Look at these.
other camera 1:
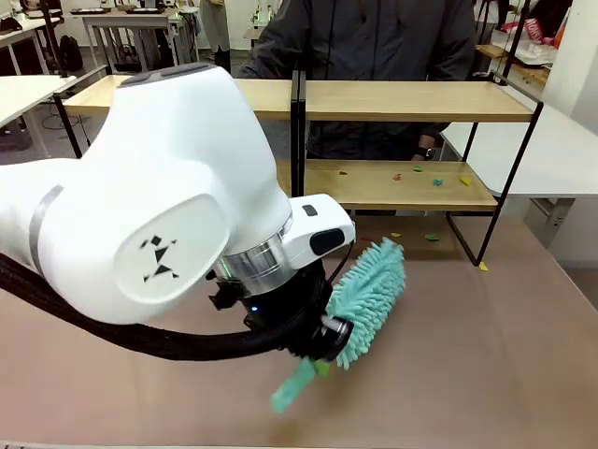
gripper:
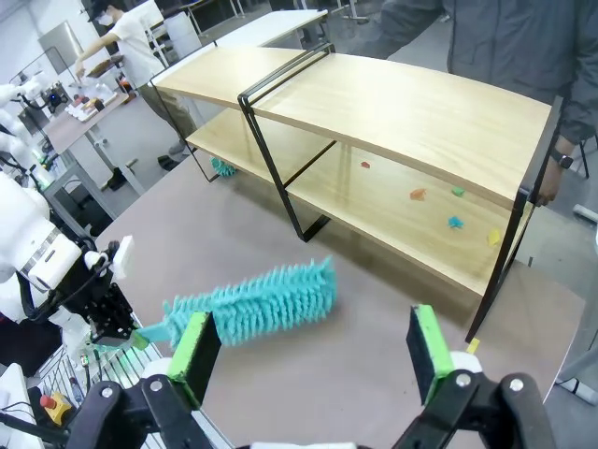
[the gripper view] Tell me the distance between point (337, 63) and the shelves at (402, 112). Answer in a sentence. I'd say 7.7 in.
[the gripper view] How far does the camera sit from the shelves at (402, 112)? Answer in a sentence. The camera is 15.0 in from the shelves at (402, 112).
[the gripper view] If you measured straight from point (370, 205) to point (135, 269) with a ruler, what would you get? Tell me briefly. Around 25.3 in, point to point.
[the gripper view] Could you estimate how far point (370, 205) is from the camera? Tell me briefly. Depth: 21.3 in.
